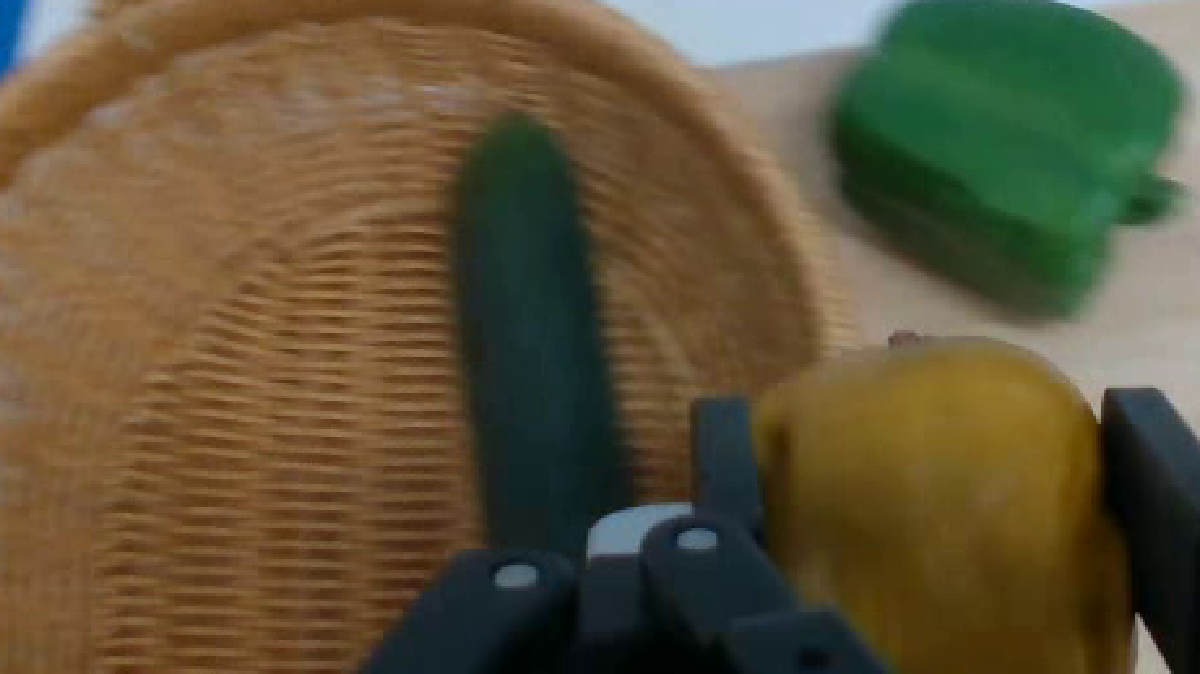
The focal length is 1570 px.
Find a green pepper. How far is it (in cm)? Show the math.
Position in the image: (1000, 144)
Edges: (865, 50), (1148, 220)
Span in the image = √((1148 - 865)² + (220 - 50)²) = 330 px
True span ≈ 8.3 cm
Distance from the camera = focal length · true span / span in the image = 1570 · 8.3 / 330 = 39.5 cm
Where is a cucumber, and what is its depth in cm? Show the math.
Position in the image: (532, 329)
Edges: (462, 352), (604, 334)
Span in the image = √((604 - 462)² + (352 - 334)²) = 143 px
True span ≈ 3.7 cm
Distance from the camera = focal length · true span / span in the image = 1570 · 3.7 / 143 = 40.6 cm
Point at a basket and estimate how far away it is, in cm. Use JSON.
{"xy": [131, 459], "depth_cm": 44.9}
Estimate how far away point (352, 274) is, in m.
0.456
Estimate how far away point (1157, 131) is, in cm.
37.8
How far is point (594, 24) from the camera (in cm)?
39.8
